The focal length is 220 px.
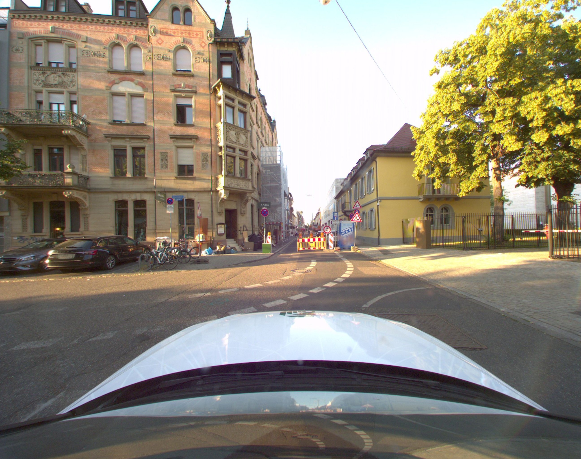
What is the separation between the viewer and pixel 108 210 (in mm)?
15048

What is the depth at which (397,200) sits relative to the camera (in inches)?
740

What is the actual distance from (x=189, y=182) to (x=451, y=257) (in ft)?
54.2

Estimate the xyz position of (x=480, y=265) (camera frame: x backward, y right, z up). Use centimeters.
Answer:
(-825, 707, -141)

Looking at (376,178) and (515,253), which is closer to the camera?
(515,253)

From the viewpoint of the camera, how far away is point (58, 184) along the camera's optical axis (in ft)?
44.8

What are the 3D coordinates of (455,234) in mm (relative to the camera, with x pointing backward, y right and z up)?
(-19323, 14315, -533)

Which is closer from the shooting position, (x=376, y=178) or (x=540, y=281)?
(x=540, y=281)

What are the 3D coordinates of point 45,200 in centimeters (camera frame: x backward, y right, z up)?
(-1457, -1667, 182)

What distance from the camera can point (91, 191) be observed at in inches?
582

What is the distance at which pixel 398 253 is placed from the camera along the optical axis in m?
13.1

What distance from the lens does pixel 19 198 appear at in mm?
13897

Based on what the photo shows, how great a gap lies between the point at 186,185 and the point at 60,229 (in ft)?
30.1

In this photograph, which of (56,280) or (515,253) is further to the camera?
(515,253)

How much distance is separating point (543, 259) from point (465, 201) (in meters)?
12.8

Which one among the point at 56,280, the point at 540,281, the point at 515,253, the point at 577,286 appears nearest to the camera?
the point at 577,286

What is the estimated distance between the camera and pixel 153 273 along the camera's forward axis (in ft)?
28.6

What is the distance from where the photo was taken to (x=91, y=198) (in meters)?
14.8

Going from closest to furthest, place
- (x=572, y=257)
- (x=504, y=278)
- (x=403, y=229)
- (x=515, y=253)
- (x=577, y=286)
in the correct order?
(x=577, y=286) → (x=504, y=278) → (x=572, y=257) → (x=515, y=253) → (x=403, y=229)

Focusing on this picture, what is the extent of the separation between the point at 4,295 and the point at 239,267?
6466 mm

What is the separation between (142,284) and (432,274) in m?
9.34

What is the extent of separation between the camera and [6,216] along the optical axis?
14.3 metres

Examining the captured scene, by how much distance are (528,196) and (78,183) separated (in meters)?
69.0
